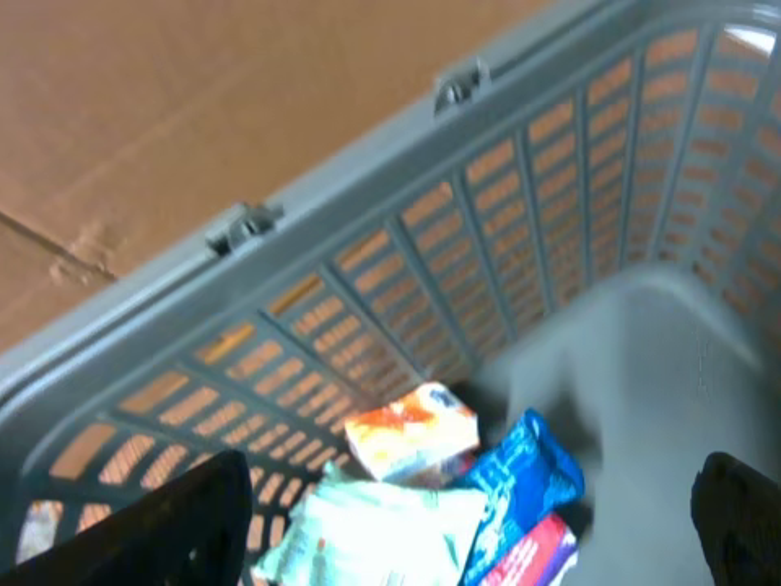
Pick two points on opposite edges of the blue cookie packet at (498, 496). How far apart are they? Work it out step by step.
True size ~ 4.8 cm
Endpoints: (473, 467), (528, 531)
Size in pixels = sqrt((528 - 473)**2 + (531 - 467)**2) = 84 px
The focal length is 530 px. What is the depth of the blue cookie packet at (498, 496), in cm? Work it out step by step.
Depth = focal length * true size / size in pixels = 530 * 4.8 / 84 = 30.3 cm
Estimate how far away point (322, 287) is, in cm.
24.3
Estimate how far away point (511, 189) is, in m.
0.268
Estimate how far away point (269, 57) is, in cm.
31.8
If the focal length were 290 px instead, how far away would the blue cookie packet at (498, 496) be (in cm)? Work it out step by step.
Depth = focal length * true size / size in pixels = 290 * 4.8 / 84 = 16.6 cm
